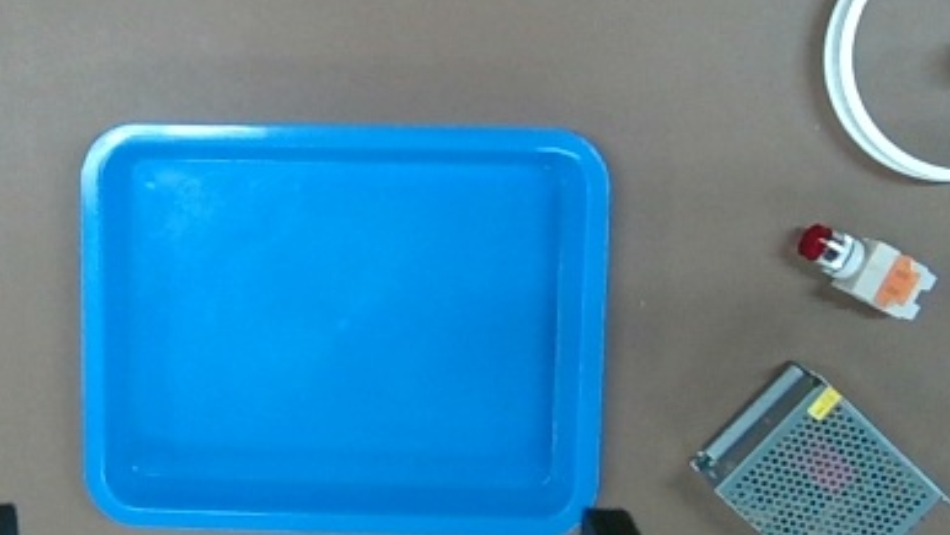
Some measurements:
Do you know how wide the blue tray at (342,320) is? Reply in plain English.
Roughly 33 cm.

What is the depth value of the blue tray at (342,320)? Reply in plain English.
I'd estimate 63 cm.

